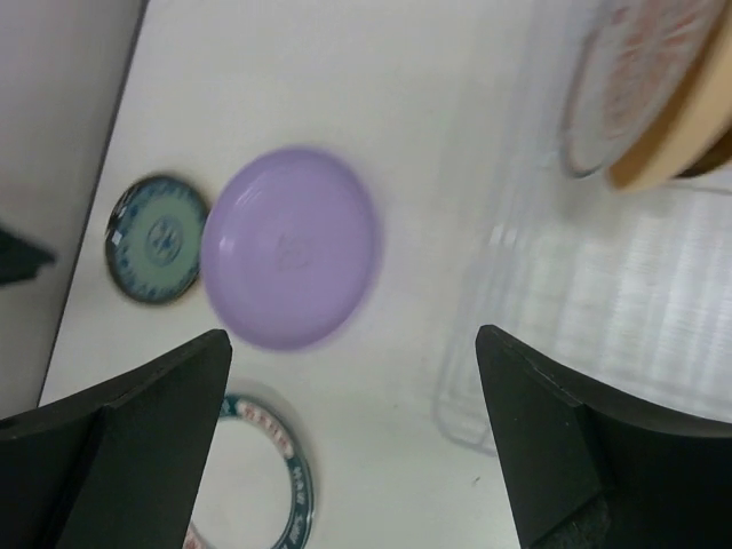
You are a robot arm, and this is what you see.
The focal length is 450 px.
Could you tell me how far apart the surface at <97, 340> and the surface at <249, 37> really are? 397 mm.
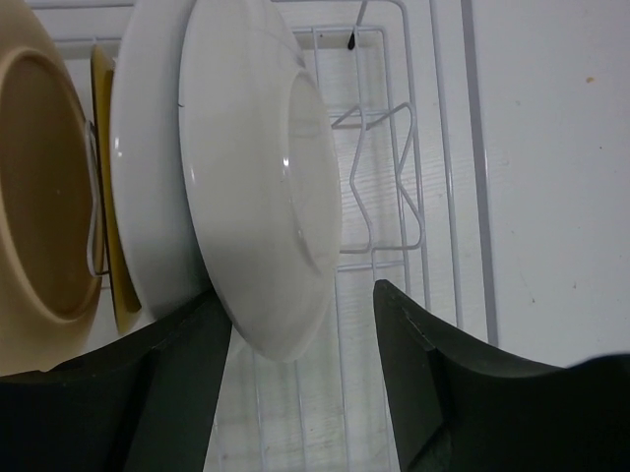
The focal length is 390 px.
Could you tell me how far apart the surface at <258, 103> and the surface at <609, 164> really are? 317 mm.
